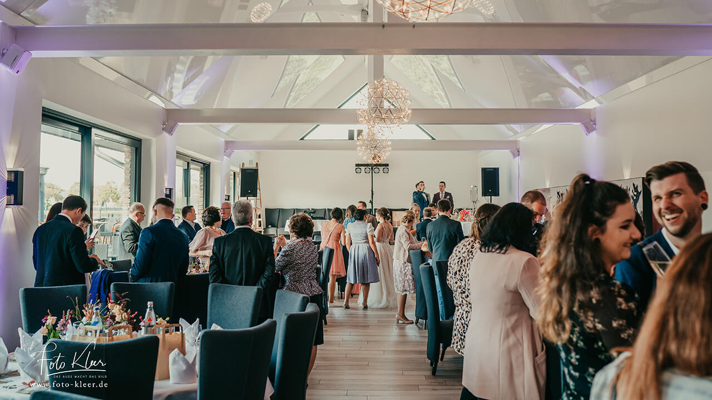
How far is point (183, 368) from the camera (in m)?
2.256
